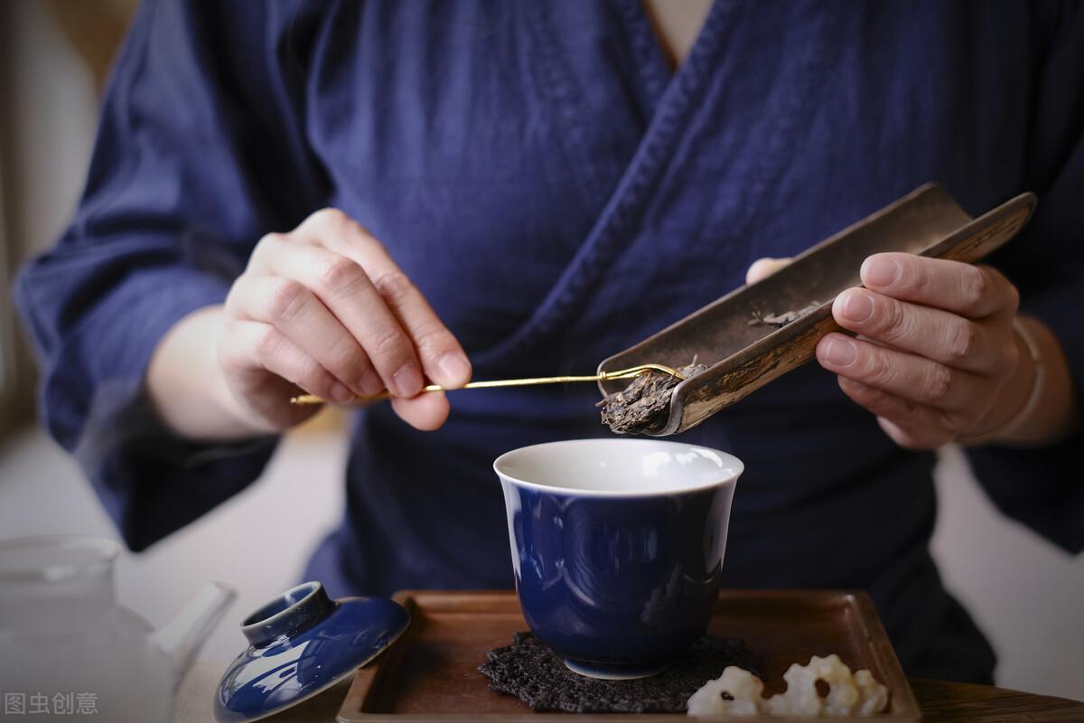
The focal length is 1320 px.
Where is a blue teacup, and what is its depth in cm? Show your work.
Position in the image: (617, 548)
Opposite edges: (614, 439), (621, 678)
Size in the image = sqrt((621 - 614)^2 + (678 - 439)^2) = 239 px
Actual size: about 8.7 cm
Distance = focal length * actual size / size in the image = 1320 * 8.7 / 239 = 48.1 cm
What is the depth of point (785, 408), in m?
0.64
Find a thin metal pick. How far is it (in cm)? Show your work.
Position in the image: (504, 384)
Opposite edges: (289, 400), (683, 374)
Size in the image = sqrt((683 - 289)^2 + (400 - 374)^2) = 395 px
Actual size: about 16.1 cm
Distance = focal length * actual size / size in the image = 1320 * 16.1 / 395 = 53.8 cm
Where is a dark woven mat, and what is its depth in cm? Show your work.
Position in the image: (608, 696)
Opposite edges: (489, 683), (758, 672)
Size in the image = sqrt((758 - 489)^2 + (683 - 672)^2) = 269 px
Actual size: about 9.9 cm
Distance = focal length * actual size / size in the image = 1320 * 9.9 / 269 = 48.6 cm
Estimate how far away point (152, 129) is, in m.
0.68
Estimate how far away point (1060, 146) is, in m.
0.65
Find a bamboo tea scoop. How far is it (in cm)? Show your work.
Position in the image: (803, 304)
Opposite edges: (602, 391), (1031, 193)
Size in the image = sqrt((1031 - 602)^2 + (391 - 193)^2) = 472 px
Actual size: about 20.2 cm
Distance = focal length * actual size / size in the image = 1320 * 20.2 / 472 = 56.5 cm
